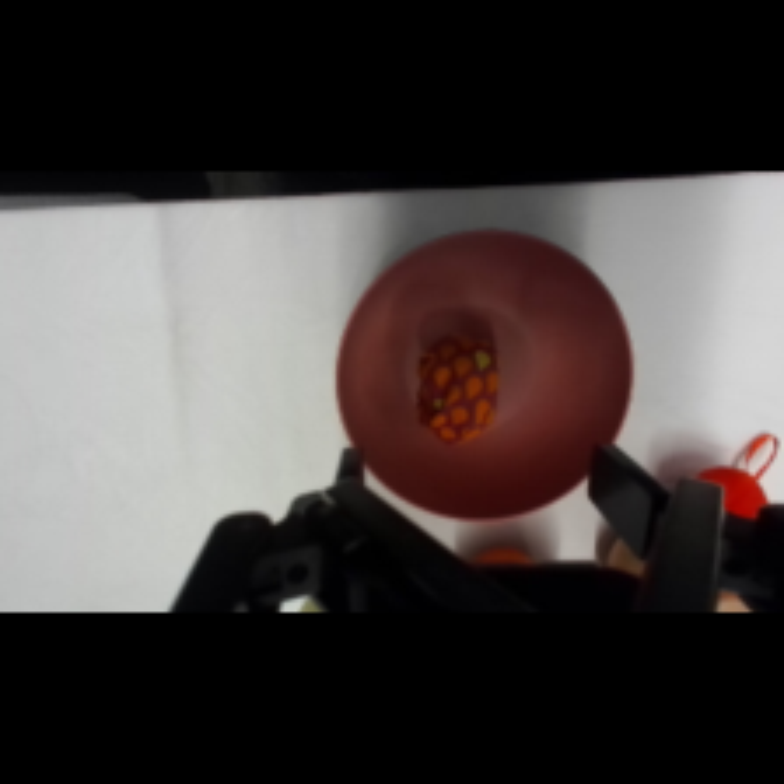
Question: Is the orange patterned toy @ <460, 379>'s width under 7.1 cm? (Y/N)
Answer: Y

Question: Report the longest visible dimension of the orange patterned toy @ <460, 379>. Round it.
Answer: Around 6 cm

